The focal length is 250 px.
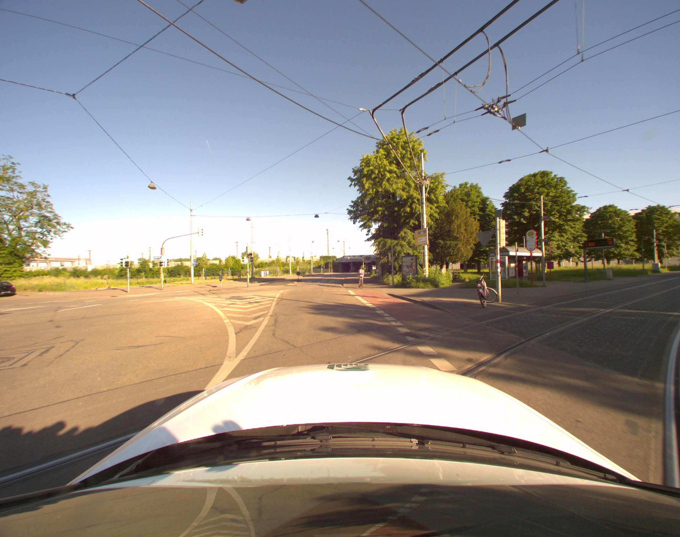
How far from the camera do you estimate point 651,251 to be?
54920 mm

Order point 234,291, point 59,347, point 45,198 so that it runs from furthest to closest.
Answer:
1. point 45,198
2. point 234,291
3. point 59,347

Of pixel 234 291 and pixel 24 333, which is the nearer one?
pixel 24 333

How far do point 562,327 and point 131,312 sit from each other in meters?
13.5

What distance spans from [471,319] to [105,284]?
40.8 metres

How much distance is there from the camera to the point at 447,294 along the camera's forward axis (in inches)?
546

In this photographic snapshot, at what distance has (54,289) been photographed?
87.2ft

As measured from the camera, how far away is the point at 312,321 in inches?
293

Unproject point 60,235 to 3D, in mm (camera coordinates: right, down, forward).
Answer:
(-39897, -4444, 35720)

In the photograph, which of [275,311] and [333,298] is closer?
[275,311]

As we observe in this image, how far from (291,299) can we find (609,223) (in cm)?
7387

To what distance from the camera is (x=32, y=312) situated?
10.2 meters

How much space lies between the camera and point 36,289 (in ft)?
87.2

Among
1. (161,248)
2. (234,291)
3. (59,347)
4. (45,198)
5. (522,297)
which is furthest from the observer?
(45,198)

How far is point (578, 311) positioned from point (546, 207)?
93.2 feet

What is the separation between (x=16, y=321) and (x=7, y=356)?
213 inches

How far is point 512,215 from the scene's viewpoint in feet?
105

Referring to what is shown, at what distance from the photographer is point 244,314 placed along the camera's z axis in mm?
8917

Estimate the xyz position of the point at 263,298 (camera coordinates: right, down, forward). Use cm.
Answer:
(-420, 162, 1310)

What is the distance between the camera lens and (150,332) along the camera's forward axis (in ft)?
21.2

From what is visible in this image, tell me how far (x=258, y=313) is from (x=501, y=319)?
7.85 m

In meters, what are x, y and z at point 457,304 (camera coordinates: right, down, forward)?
(4.44, 1.46, 10.02)

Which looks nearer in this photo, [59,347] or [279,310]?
[59,347]
